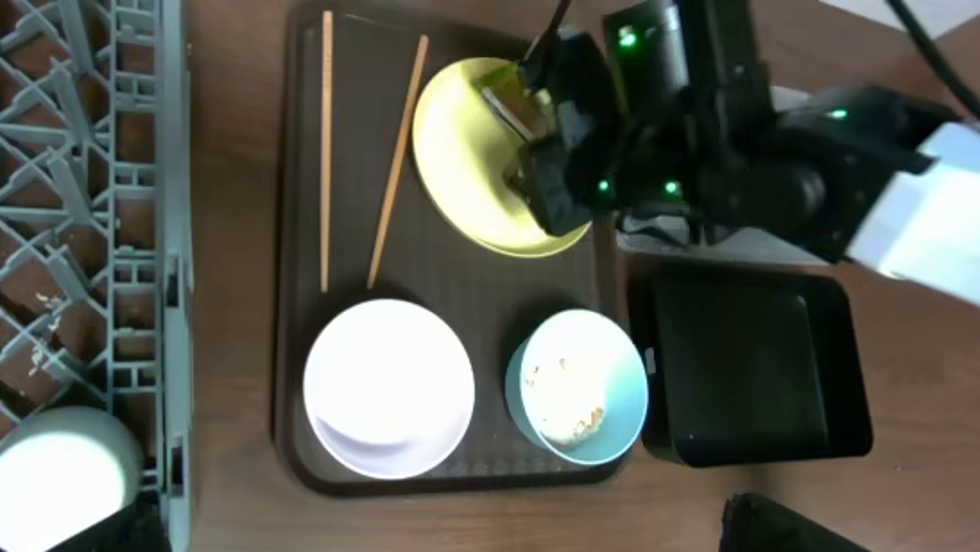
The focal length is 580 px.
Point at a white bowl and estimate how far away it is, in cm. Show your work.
Position in the image: (389, 382)
Endpoints: (388, 300), (388, 477)
Apparent size = 477 - 300 = 177 px
Actual size: about 12.0 cm
Distance = focal length * actual size / apparent size = 580 * 12.0 / 177 = 39.3 cm
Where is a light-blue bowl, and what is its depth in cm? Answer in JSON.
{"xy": [581, 337], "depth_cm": 48.9}
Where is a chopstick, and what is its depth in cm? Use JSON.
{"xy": [421, 51], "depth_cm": 50.7}
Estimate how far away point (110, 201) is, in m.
0.376
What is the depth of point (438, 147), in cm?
49.2
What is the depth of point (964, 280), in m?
0.251
